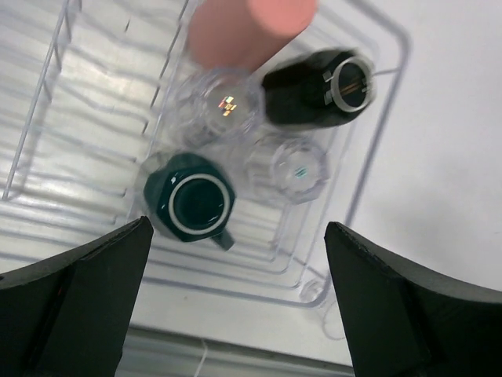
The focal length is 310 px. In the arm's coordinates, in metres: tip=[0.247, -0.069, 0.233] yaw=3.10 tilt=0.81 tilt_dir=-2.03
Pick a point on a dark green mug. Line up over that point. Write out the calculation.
Dark green mug: at (192, 204)
Where the gripper would land: (194, 196)
Offset right in the picture ≈ -0.002 m
Offset up in the picture ≈ -0.007 m
Picture right, in the arm's axes = (cos(yaw), sin(yaw)) = (cos(3.10), sin(3.10)) = (-0.999, 0.042)
Picture up, in the arm's axes = (-sin(yaw), cos(yaw)) = (-0.042, -0.999)
Move = offset right × picture right + offset up × picture up = -0.002 × (-0.999, 0.042) + (-0.007) × (-0.042, -0.999) = (0.002, 0.007) m
Target = tip + move = (0.247, -0.069) + (0.002, 0.007) = (0.249, -0.062) m
Distance to move = √(0.002² + 0.007²) = 0.007 m
Lined up before the move (within 0.02 m)? 0.007 < 0.02, so yes
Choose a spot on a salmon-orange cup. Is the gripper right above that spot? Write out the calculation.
Salmon-orange cup: at (243, 27)
Where the gripper would land: (194, 196)
Offset right in the picture ≈ 0.039 m
Offset up in the picture ≈ 0.126 m
Picture right, in the arm's axes = (cos(yaw), sin(yaw)) = (cos(3.10), sin(3.10)) = (-0.999, 0.042)
Picture up, in the arm's axes = (-sin(yaw), cos(yaw)) = (-0.042, -0.999)
Move = offset right × picture right + offset up × picture up = 0.039 × (-0.999, 0.042) + 0.126 × (-0.042, -0.999) = (-0.044, -0.124) m
Target = tip + move = (0.247, -0.069) + (-0.044, -0.124) = (0.203, -0.193) m
Distance to move = √((-0.044)² + (-0.124)²) = 0.132 m
Lined up (within 0.02 m)? 0.132 ≥ 0.02, so no
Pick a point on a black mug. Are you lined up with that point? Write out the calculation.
Black mug: at (314, 86)
Where the gripper would land: (194, 196)
Offset right in the picture ≈ 0.116 m
Offset up in the picture ≈ 0.092 m
Picture right, in the arm's axes = (cos(yaw), sin(yaw)) = (cos(3.10), sin(3.10)) = (-0.999, 0.042)
Picture up, in the arm's axes = (-sin(yaw), cos(yaw)) = (-0.042, -0.999)
Move = offset right × picture right + offset up × picture up = 0.116 × (-0.999, 0.042) + 0.092 × (-0.042, -0.999) = (-0.120, -0.087) m
Target = tip + move = (0.247, -0.069) + (-0.120, -0.087) = (0.127, -0.156) m
Distance to move = √((-0.120)² + (-0.087)²) = 0.148 m
Lined up (within 0.02 m)? 0.148 ≥ 0.02, so no
